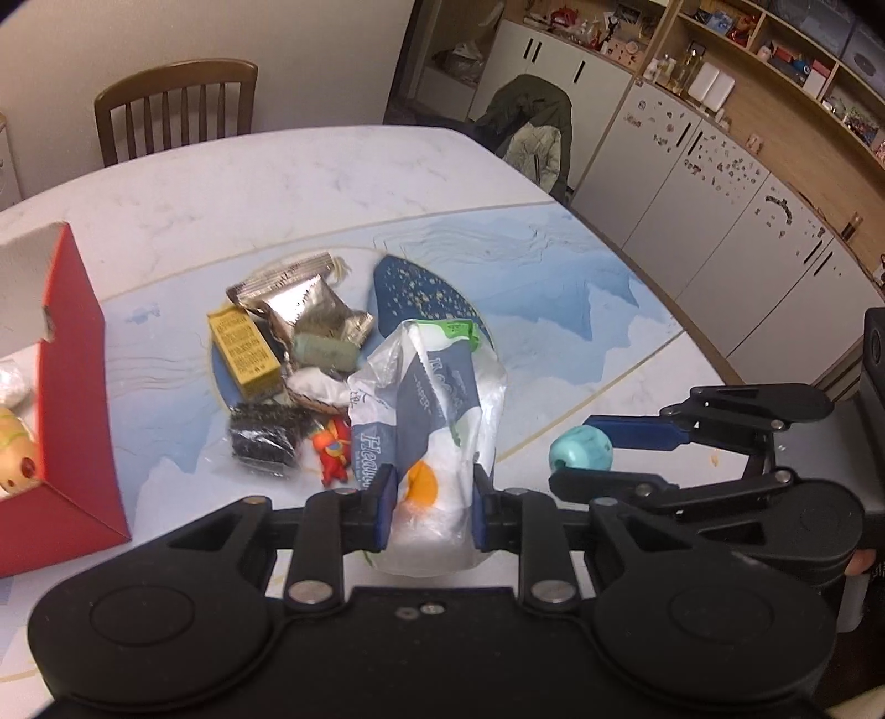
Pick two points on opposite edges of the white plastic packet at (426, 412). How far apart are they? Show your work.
Actual size: about 10.0 cm
Edge pixels: (426, 321), (426, 575)
Size in pixels = 575 - 321 = 254 px
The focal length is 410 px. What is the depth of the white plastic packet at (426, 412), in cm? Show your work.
Depth = focal length * actual size / size in pixels = 410 * 10.0 / 254 = 16.1 cm
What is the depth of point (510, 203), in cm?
54.7
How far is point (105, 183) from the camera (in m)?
0.370
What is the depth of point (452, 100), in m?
2.371
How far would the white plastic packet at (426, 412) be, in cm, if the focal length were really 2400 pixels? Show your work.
Depth = focal length * actual size / size in pixels = 2400 * 10.0 / 254 = 94.5 cm
